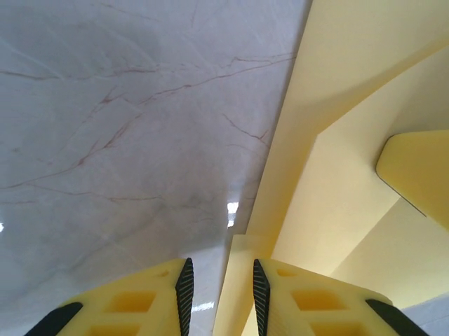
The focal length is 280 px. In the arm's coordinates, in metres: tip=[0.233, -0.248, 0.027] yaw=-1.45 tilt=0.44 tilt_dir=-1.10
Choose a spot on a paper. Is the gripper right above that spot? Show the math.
Paper: at (337, 175)
Where the gripper would land: (210, 254)
Gap right in the image ≈ 0.054 m
Gap up in the image ≈ 0.025 m
Image right, in the arm's axes = (cos(yaw), sin(yaw)) = (cos(-1.45), sin(-1.45)) = (0.121, -0.993)
Image up, in the arm's axes = (-sin(yaw), cos(yaw)) = (0.993, 0.121)
Move = gap right × image right + gap up × image up = 0.054 × (0.121, -0.993) + 0.025 × (0.993, 0.121) = (0.031, -0.051) m
Target = tip + move = (0.233, -0.248) + (0.031, -0.051) = (0.264, -0.299) m
Length of the move = √(0.031² + (-0.051)²) = 0.060 m
Lined up (within 0.02 m)? 0.060 ≥ 0.02, so no
